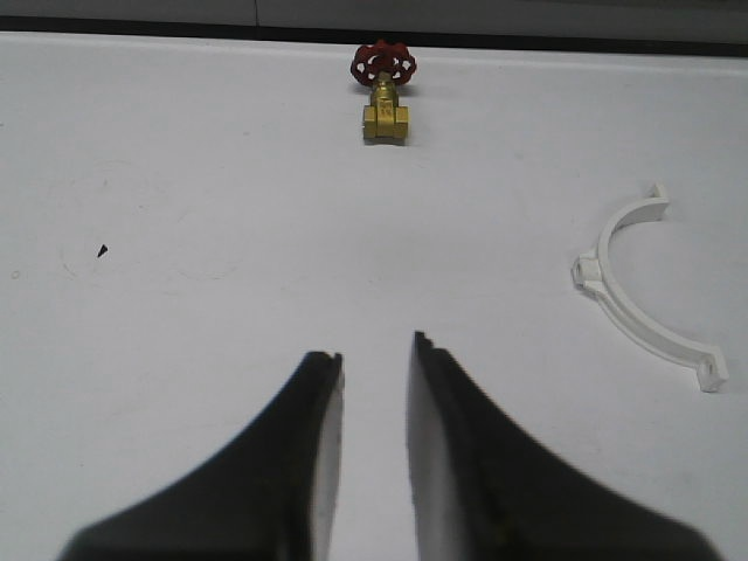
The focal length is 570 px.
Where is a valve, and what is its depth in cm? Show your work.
Position in the image: (382, 64)
Endpoints: (383, 41), (383, 137)
Apparent span = 137 - 41 = 96 px
Actual span ≈ 7.4 cm
Depth = focal length × actual span / apparent span = 570 × 7.4 / 96 = 43.9 cm
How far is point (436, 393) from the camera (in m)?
0.10
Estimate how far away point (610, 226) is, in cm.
39.0
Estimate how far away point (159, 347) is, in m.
0.34
